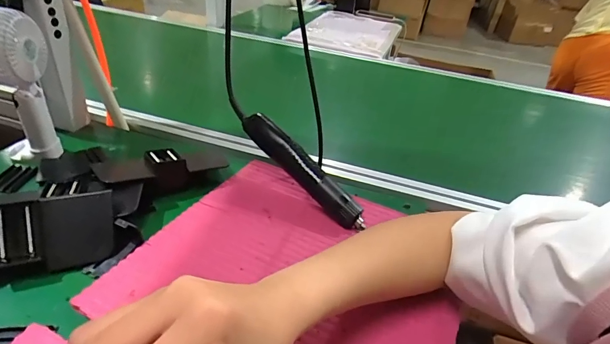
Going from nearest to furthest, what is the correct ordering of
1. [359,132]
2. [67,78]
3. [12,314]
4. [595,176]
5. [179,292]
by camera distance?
1. [179,292]
2. [12,314]
3. [67,78]
4. [359,132]
5. [595,176]

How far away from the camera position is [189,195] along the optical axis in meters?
0.490

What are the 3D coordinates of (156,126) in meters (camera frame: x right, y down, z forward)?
(-0.253, -0.077, 0.634)

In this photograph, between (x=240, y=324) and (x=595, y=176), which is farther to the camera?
(x=595, y=176)

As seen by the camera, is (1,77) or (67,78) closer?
(1,77)

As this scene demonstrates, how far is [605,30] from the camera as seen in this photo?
4.491 ft

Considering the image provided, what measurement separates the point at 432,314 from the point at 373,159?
120.0 centimetres

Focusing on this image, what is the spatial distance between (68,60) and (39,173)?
17.5 centimetres

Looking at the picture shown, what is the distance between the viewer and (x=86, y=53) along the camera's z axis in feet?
1.847

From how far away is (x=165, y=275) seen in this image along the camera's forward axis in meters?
0.367

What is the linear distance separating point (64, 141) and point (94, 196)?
0.790 feet

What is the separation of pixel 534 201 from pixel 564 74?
1.464m

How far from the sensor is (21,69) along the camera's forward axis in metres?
0.437

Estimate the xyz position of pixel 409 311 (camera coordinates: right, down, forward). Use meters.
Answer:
(0.101, 0.135, 0.359)

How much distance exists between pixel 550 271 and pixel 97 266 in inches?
15.61

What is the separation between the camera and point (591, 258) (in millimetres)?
232

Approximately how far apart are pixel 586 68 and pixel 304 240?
1536 mm

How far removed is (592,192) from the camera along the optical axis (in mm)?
1668

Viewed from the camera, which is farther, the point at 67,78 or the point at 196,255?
the point at 67,78

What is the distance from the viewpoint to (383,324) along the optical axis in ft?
1.133

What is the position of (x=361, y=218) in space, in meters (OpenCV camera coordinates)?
(0.068, 0.056, 0.453)

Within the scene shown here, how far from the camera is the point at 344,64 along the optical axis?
1.093 meters

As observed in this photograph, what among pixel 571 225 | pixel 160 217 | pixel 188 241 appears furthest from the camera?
pixel 160 217
